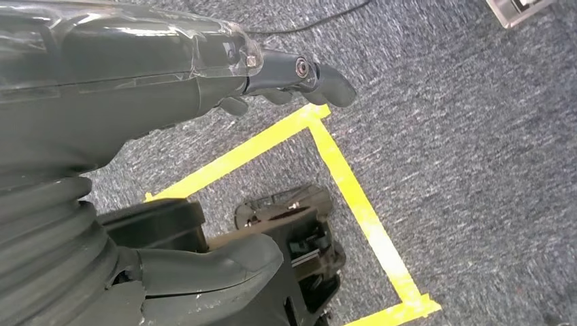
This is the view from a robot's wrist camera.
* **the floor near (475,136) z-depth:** 72 cm
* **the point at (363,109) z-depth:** 77 cm
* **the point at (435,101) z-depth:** 74 cm
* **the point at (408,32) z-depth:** 74 cm
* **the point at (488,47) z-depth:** 71 cm
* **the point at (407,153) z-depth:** 75 cm
